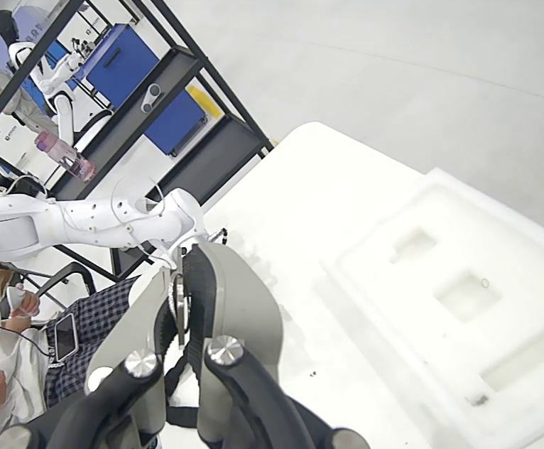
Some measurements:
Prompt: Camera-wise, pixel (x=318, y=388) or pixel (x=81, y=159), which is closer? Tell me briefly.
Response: Pixel (x=318, y=388) is closer to the camera.

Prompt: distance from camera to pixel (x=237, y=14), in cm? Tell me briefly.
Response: That's 374 cm.

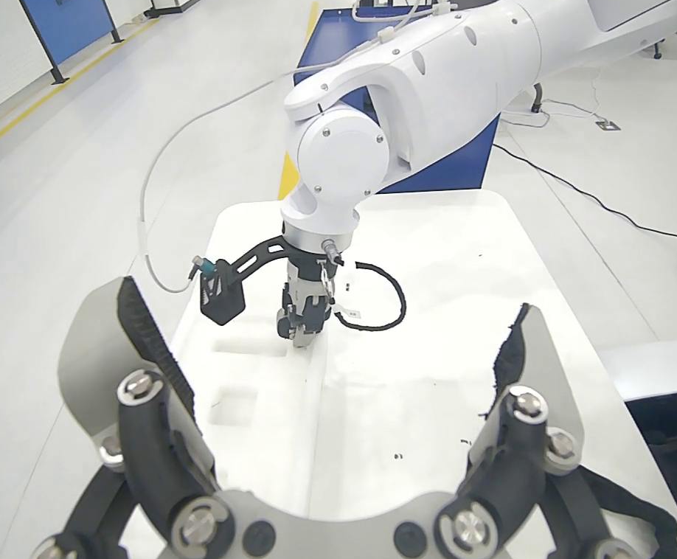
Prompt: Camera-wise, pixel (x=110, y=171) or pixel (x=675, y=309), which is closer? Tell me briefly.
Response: Pixel (x=675, y=309) is closer to the camera.

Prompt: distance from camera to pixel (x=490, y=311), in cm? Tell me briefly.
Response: That's 53 cm.

